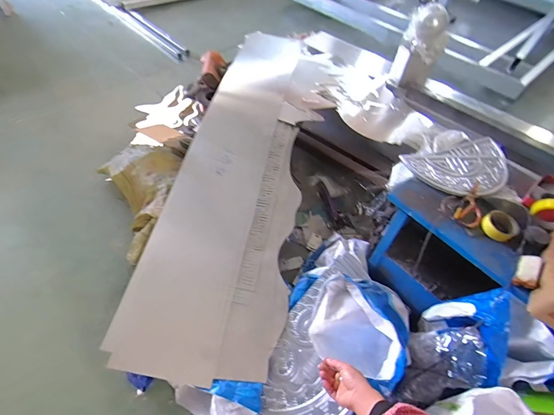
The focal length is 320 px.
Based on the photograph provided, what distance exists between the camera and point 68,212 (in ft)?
5.984

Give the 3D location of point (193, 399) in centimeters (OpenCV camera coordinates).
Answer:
(-30.2, 69.5, 115.7)

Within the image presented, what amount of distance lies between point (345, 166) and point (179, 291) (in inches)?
44.10

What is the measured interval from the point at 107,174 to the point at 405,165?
1.442 m

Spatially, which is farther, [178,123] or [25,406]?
[178,123]

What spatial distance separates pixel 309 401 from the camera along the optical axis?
3.632 ft

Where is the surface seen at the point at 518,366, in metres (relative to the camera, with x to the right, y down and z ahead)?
(0.673, 0.445, 0.891)

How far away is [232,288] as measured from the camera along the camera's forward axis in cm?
131.4

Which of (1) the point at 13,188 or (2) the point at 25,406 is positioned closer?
(2) the point at 25,406

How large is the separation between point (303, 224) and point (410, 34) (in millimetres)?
1336

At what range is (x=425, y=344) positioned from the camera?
1.031 m

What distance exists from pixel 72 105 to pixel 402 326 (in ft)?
7.867

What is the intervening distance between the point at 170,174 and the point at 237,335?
2.851 feet

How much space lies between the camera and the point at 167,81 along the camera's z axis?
94.36 inches

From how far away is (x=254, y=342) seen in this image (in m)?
1.233

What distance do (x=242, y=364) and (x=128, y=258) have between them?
0.715 m

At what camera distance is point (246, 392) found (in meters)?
1.106

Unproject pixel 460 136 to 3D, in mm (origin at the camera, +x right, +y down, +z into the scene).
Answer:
(960, -373, 1671)

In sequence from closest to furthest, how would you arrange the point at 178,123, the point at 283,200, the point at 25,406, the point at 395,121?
the point at 25,406 → the point at 283,200 → the point at 395,121 → the point at 178,123

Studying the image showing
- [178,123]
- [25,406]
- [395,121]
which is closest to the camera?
[25,406]

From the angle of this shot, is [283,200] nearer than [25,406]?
No

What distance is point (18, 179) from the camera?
192.2 cm

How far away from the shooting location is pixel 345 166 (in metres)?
1.836
